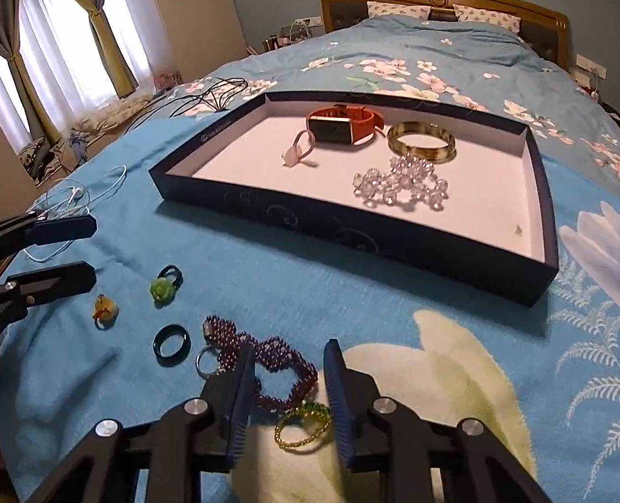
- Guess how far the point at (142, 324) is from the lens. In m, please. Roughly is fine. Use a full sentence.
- The camera sees the point at (142, 324) at a depth of 0.15 meters.
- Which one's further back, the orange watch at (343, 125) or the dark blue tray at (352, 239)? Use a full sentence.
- Out of the orange watch at (343, 125) and the dark blue tray at (352, 239), the one further from the camera is the orange watch.
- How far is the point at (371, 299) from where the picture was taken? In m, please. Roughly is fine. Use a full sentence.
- The point at (371, 299) is at a depth of 0.15 meters.
